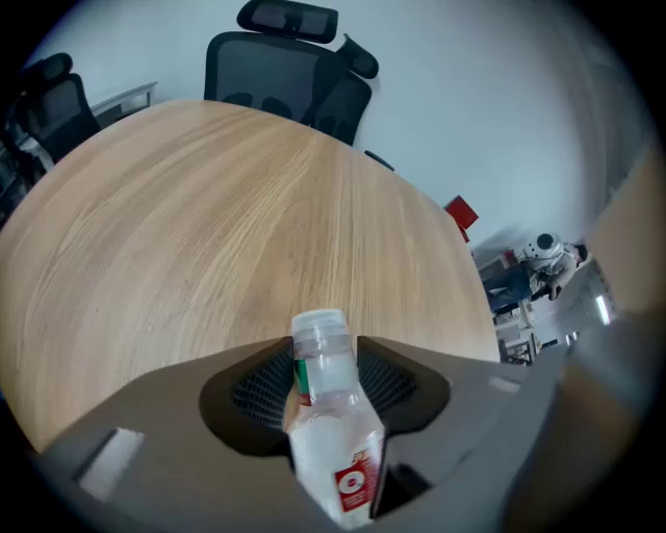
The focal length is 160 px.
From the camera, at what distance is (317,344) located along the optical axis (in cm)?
9.1

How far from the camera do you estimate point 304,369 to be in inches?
3.44

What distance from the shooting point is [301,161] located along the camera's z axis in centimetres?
23.9

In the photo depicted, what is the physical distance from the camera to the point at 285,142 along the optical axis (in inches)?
10.11

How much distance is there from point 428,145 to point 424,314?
3.378 feet

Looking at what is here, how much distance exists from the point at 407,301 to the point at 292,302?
142 millimetres

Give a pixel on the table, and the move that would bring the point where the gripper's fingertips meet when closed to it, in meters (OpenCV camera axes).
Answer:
[207,229], offset (-0.126, -0.087, 0.015)

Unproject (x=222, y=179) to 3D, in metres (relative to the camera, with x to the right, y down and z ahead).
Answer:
(-0.136, -0.106, 0.158)

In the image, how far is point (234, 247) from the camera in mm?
130

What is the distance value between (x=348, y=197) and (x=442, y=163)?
101.1 cm

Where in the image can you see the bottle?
[331,416]

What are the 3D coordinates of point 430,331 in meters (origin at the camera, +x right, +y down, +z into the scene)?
(0.131, 0.089, 0.181)

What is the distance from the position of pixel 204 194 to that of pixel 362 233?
0.202 m

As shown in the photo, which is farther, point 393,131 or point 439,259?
point 393,131

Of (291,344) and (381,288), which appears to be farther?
(381,288)

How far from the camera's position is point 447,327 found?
20.0 cm

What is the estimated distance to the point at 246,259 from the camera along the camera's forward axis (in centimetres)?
13.0

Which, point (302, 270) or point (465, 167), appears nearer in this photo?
point (302, 270)

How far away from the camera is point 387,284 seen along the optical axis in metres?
0.186
